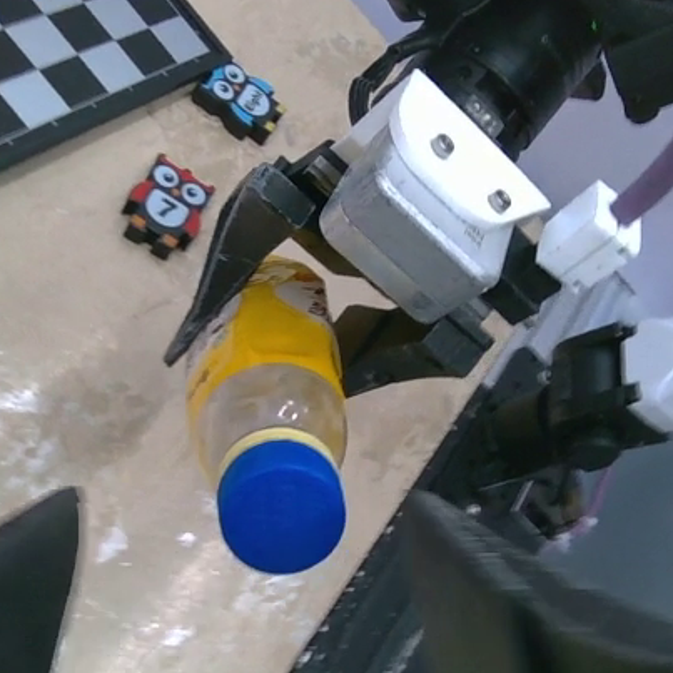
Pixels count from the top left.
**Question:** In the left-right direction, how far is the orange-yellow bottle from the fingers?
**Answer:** 0.006 m to the right

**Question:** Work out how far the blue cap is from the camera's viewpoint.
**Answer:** 0.153 m

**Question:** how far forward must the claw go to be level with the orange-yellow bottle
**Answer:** 0.029 m

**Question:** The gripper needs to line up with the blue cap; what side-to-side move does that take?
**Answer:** 0.010 m to the right

